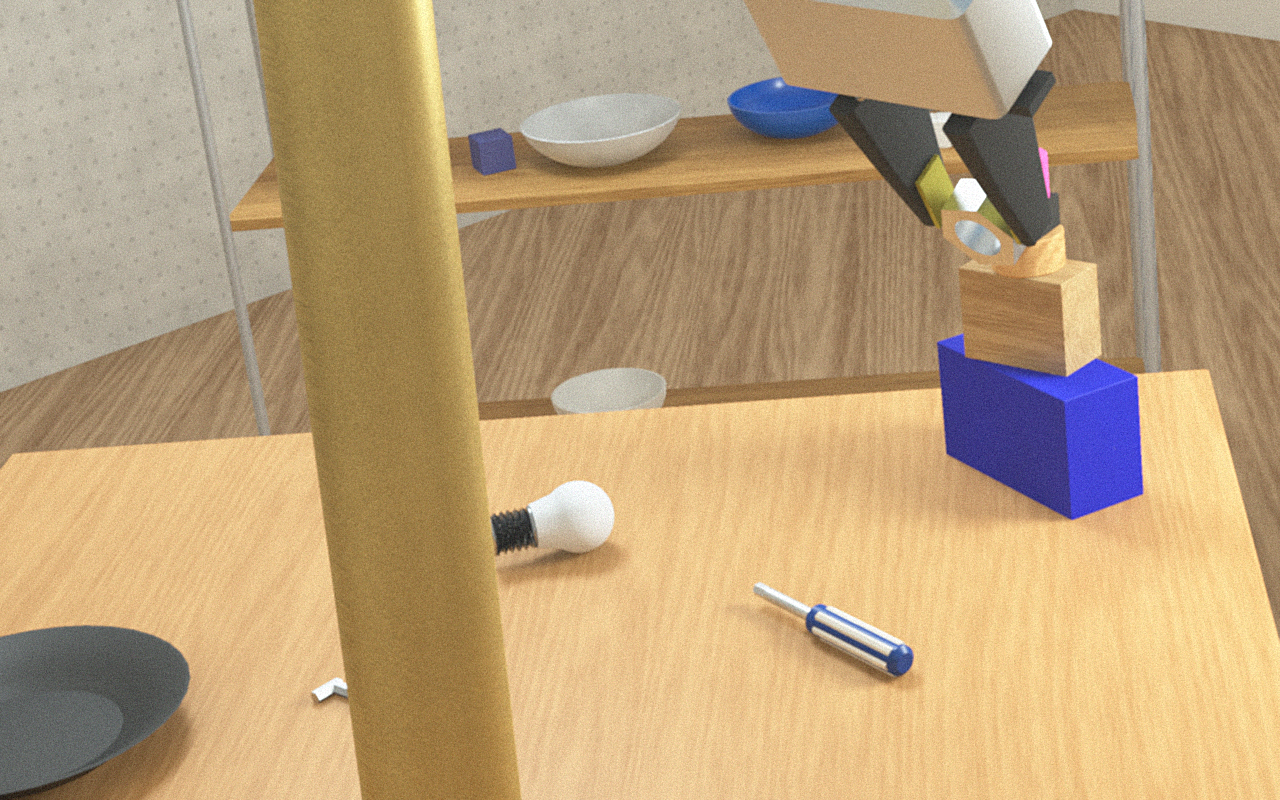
is the bulb seen at (556, 521) closer than 70 cm to the camera
Return JSON. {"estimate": false}
Need to know the nearer one: the nut seen at (978, 227) or the screwdriver seen at (846, 633). Return JSON. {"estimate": "nut"}
From the camera, how far is the block seen at (1045, 429), in cm? Return JSON. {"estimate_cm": 148}
Compute the depth of the point at (1031, 144) in camera coordinates. I need it in cm. Return JSON. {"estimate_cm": 100}
I'm trying to tell which is farther from the camera, the point at (1123, 72) or the point at (1064, 413). Return JSON. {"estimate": "point at (1123, 72)"}
